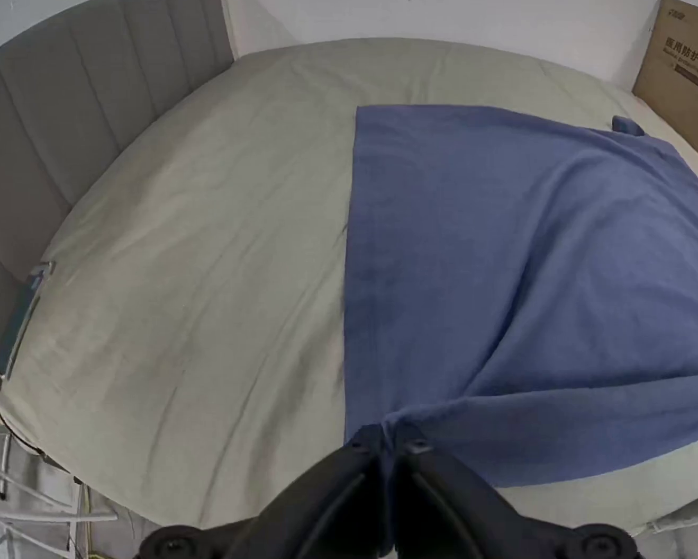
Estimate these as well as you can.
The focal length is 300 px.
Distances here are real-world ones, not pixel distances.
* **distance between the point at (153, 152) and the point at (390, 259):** 454 millimetres.
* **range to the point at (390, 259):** 219 millimetres.
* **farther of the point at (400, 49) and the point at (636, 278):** The point at (400, 49).
